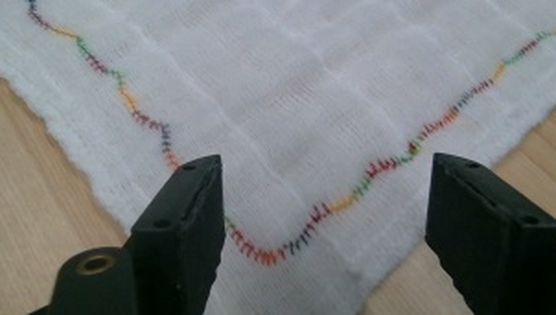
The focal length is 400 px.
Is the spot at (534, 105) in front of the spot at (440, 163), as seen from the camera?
no
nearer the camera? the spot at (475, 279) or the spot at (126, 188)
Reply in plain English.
In this photo, of the spot at (475, 279) and the spot at (126, 188), the one closer to the camera is the spot at (475, 279).
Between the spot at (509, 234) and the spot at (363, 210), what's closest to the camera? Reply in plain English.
Comparing how far the spot at (509, 234) and the spot at (363, 210) are from the camera, the nearer is the spot at (509, 234).
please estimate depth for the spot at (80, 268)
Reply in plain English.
Looking through the camera, the spot at (80, 268) is about 64 mm away.
